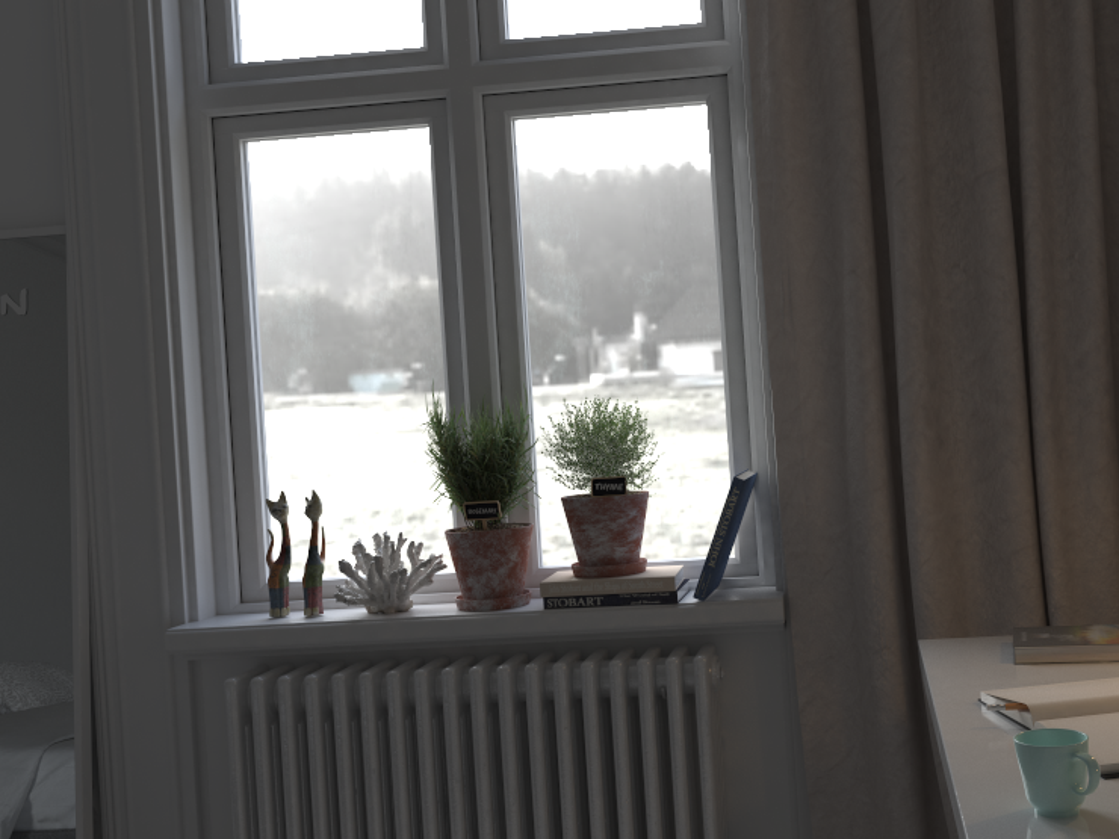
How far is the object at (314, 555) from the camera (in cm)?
239.2
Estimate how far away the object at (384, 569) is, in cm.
237.4
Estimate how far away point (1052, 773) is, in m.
1.125
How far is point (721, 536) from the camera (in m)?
2.284
